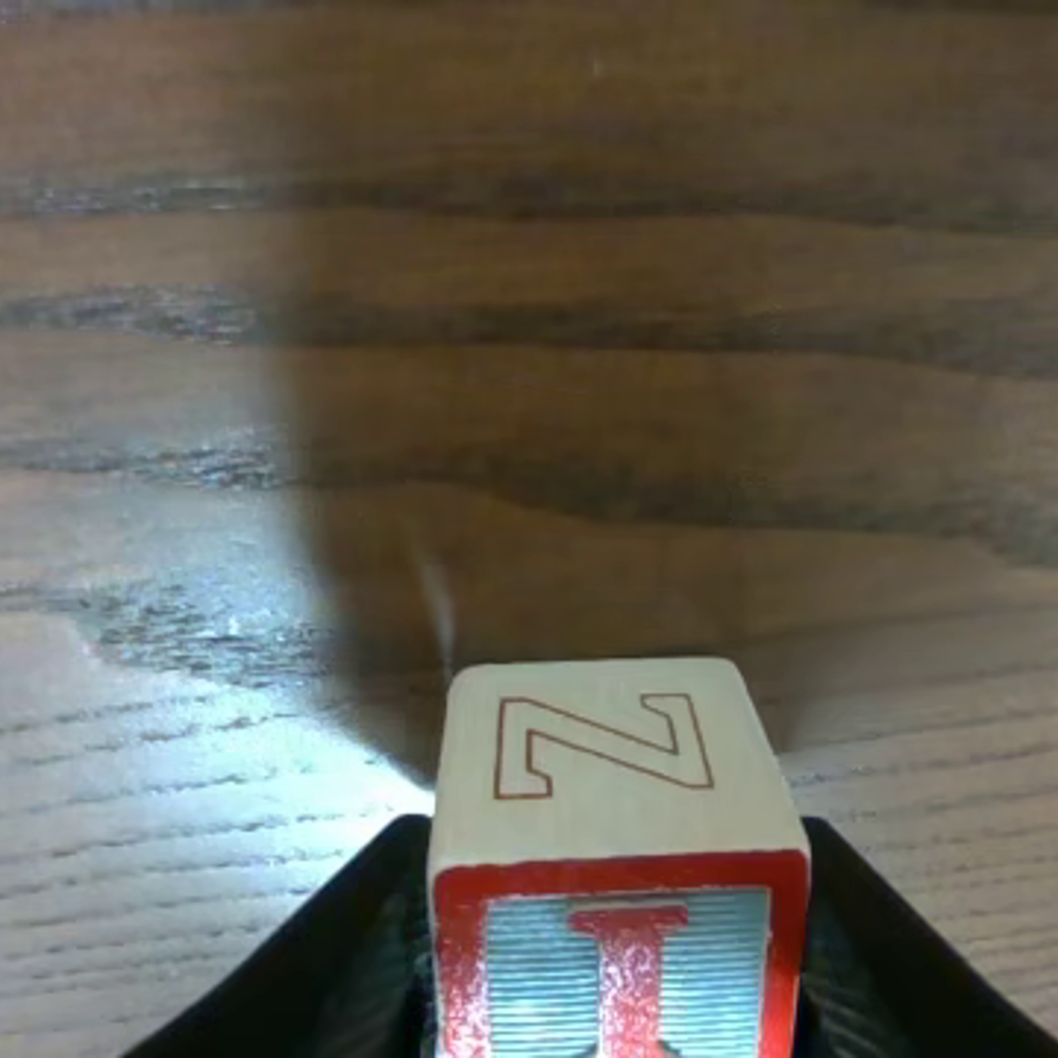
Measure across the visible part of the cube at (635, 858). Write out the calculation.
Actual size ≈ 2.9 cm
Edge pixels: (430, 858), (806, 858)
Apparent size = 806 − 430 = 376 px
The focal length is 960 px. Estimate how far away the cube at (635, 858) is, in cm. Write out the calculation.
Depth = focal length × actual size ÷ apparent size = 960 × 2.9 ÷ 376 = 7.4 cm
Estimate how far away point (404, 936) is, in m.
0.080
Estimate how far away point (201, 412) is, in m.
0.088
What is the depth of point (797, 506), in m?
0.096
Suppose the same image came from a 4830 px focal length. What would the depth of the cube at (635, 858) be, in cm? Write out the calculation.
Depth = focal length × actual size ÷ apparent size = 4830 × 2.9 ÷ 376 = 37.3 cm
